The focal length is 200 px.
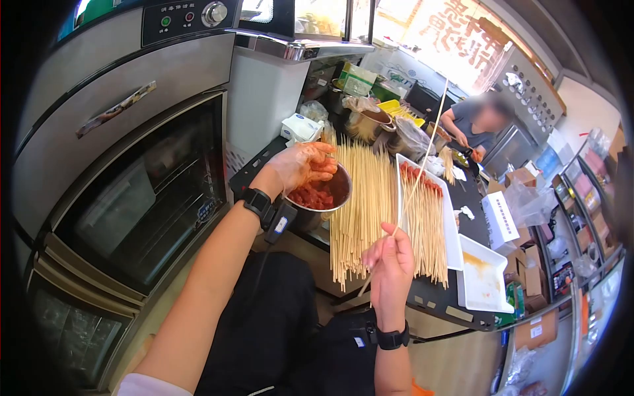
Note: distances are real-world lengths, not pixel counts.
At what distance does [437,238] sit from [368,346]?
378mm

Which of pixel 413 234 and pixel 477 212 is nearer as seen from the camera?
pixel 413 234

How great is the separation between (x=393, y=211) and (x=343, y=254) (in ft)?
0.668

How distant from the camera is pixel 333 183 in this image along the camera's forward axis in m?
0.480

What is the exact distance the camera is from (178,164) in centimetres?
53.3

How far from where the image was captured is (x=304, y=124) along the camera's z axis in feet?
1.908

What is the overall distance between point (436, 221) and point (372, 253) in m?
0.392

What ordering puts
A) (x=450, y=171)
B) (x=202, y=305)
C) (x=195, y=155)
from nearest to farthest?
(x=202, y=305)
(x=195, y=155)
(x=450, y=171)

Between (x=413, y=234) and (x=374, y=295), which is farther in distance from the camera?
(x=413, y=234)

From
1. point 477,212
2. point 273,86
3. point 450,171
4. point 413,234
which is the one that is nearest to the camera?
point 273,86

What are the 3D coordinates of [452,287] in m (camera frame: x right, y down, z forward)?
(0.384, 0.259, 0.461)

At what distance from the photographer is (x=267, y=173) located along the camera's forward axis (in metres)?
0.310

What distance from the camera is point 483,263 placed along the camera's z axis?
548 mm

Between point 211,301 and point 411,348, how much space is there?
3.262 feet

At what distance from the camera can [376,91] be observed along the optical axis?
1.092 metres

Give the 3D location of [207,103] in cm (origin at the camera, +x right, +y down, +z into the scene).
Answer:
(-29.0, -24.3, 41.8)

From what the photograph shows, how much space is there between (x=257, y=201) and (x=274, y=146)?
0.341 m

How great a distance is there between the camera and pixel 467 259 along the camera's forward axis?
54.7cm

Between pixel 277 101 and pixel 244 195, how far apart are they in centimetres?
33.0

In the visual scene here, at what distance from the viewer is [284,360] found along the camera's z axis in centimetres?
32.0

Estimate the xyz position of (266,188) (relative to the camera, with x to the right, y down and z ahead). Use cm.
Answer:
(-8.5, -1.6, 30.7)

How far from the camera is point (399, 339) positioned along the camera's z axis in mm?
234

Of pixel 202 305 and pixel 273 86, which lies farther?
pixel 273 86
